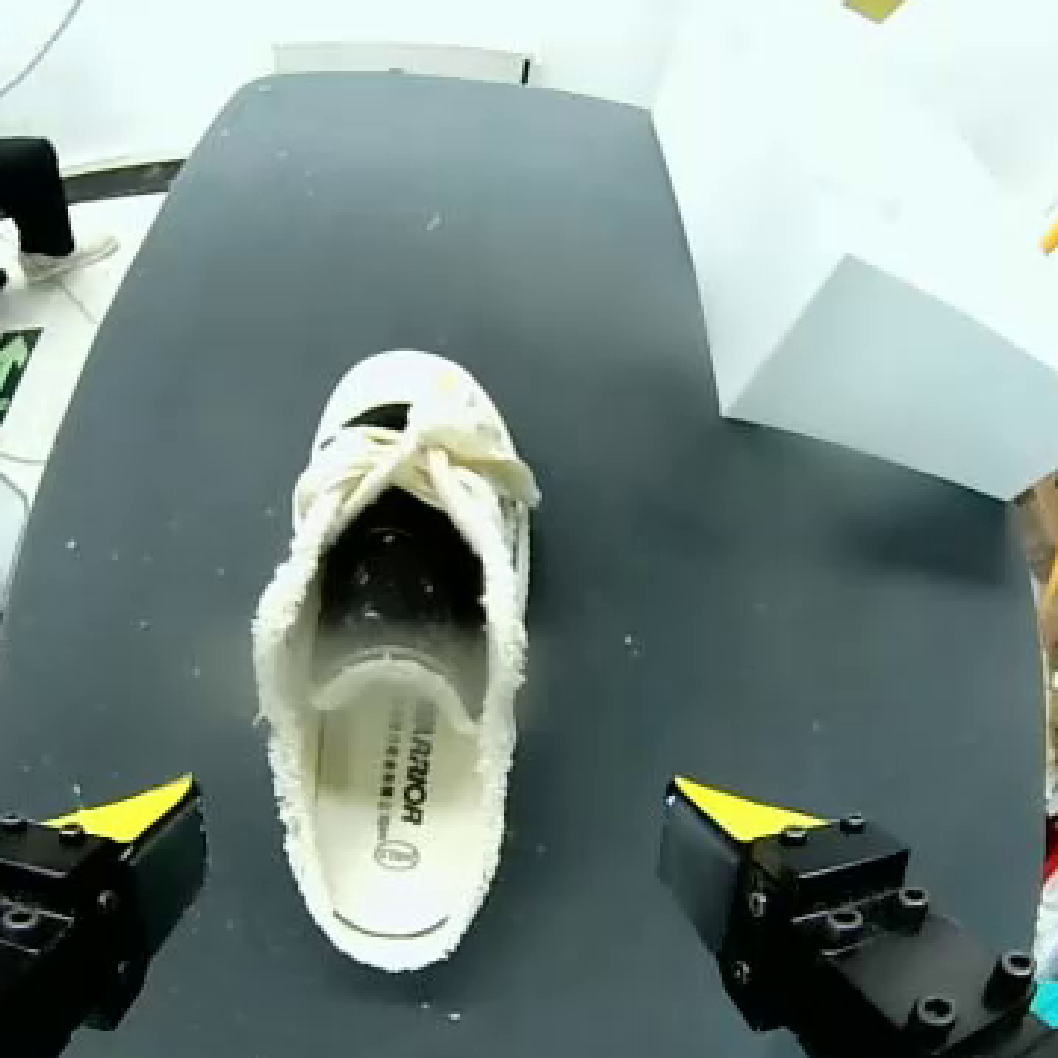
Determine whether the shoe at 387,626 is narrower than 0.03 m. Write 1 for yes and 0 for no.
0

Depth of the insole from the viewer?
Close to 0.229 m.

